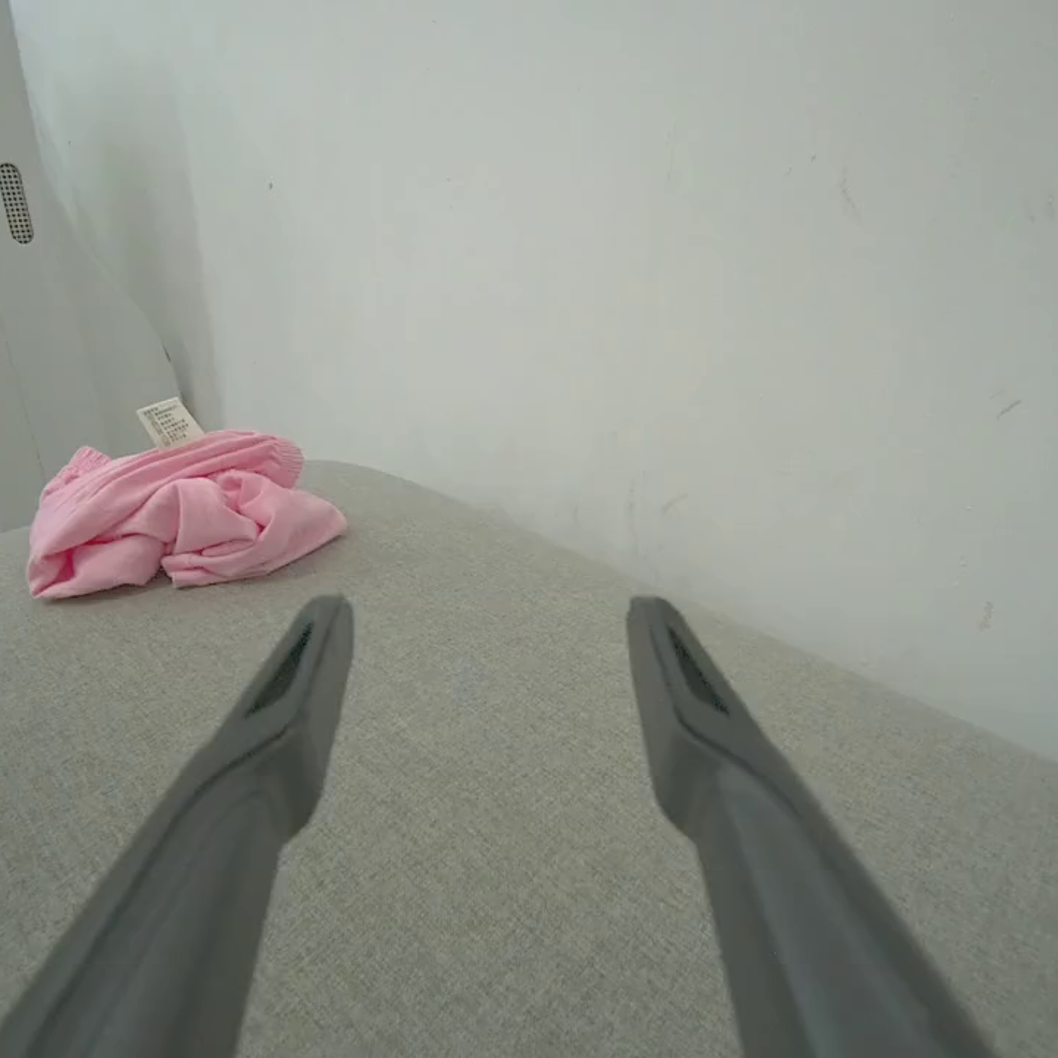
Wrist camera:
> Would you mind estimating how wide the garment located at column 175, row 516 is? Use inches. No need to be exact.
The garment located at column 175, row 516: about 3 in.
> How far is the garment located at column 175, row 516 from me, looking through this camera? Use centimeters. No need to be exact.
I'd say 39 cm.
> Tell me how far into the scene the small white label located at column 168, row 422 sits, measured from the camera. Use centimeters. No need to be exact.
Maybe 40 cm.
